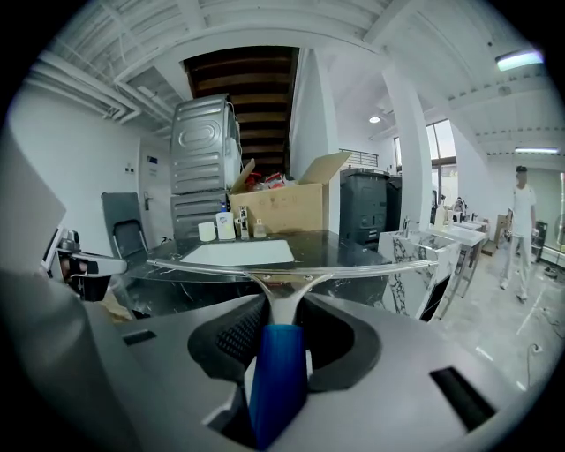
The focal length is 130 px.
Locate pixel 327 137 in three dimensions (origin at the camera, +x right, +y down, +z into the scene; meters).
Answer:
(0.344, -0.738, 0.932)

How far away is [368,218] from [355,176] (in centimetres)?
43.1

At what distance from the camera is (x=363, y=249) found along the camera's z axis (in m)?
0.474

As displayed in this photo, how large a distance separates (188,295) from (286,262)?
0.983ft

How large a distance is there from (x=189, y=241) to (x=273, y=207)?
1.780 feet

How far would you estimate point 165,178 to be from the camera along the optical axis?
2022 millimetres

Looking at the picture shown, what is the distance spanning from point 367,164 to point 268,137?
141.23 inches

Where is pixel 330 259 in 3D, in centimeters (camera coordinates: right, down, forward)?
(14.8, 10.0, 41.0)

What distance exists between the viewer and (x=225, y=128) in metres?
0.880

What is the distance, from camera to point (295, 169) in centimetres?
219.2

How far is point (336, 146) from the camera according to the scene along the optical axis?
0.951m

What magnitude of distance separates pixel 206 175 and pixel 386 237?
1428mm

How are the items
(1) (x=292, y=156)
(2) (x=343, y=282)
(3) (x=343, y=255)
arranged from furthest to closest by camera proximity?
1. (1) (x=292, y=156)
2. (3) (x=343, y=255)
3. (2) (x=343, y=282)

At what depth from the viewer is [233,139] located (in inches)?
40.20

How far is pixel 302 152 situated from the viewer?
5.424ft

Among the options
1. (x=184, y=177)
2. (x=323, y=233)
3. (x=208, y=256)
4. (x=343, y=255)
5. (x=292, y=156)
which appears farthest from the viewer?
(x=292, y=156)

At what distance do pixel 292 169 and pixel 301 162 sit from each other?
700mm

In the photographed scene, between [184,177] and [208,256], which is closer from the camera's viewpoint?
[208,256]

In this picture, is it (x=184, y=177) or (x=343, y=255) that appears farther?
(x=184, y=177)

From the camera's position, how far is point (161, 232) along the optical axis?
7.036 feet

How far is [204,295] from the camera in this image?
0.298 m

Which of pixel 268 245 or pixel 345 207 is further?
pixel 345 207

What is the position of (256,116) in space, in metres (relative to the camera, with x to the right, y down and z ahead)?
(-0.412, -1.632, 1.601)
